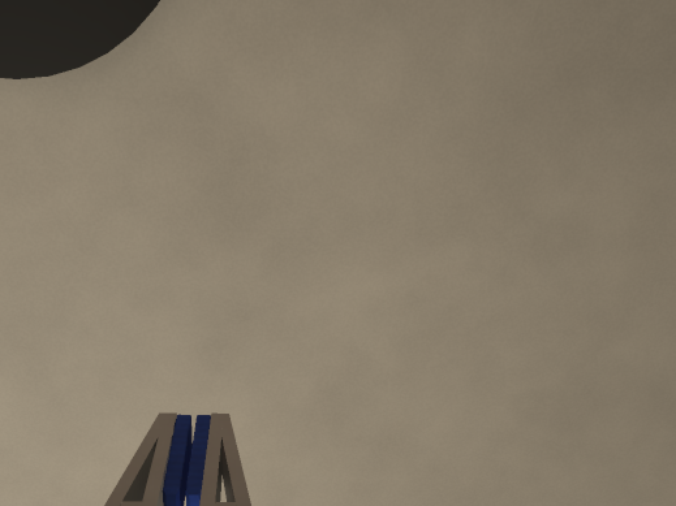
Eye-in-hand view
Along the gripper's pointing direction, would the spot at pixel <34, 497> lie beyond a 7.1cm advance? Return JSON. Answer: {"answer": true}
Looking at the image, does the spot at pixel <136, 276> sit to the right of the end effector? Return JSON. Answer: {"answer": false}
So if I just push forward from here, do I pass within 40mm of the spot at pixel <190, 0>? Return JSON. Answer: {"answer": false}
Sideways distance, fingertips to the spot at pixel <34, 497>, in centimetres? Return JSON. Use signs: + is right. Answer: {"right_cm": -6.7}
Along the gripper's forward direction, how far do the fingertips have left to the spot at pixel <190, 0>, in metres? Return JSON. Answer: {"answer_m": 0.092}
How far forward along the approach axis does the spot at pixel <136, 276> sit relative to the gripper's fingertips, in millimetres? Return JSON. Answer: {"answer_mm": 95}
